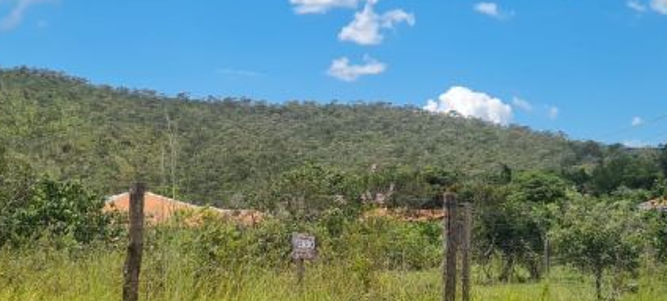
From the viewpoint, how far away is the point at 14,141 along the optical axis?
49.6 metres

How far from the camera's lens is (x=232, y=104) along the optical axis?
79389 millimetres

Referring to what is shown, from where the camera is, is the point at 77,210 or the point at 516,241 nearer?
the point at 77,210

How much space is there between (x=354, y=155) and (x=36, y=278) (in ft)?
191

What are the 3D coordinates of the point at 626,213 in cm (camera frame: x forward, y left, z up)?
(2066, -701, -152)

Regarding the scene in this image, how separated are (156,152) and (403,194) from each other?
17.2 metres

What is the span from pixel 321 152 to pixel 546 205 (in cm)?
3669

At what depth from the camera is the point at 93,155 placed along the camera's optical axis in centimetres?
3991

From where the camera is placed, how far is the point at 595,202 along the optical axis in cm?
2213

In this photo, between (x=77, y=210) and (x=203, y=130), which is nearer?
(x=77, y=210)

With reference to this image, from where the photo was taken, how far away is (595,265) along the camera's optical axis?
65.7 feet

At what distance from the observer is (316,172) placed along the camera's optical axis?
2876 cm

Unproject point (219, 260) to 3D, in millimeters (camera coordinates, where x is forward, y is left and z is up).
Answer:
(9070, 1221, -1178)

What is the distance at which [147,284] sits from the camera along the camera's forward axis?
782cm

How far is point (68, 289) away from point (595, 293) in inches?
244

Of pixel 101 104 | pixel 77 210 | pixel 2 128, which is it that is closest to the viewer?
pixel 77 210

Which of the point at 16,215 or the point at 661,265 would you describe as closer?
the point at 661,265

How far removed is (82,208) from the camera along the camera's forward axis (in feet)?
74.7

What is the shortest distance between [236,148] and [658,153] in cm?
2592

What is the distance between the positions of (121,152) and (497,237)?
13.1 meters

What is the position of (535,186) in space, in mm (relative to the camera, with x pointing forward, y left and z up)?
(41216, -9648, -1749)

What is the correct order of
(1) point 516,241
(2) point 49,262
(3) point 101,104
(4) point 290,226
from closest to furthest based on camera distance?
1. (2) point 49,262
2. (4) point 290,226
3. (1) point 516,241
4. (3) point 101,104

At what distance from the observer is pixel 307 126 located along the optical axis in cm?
7857
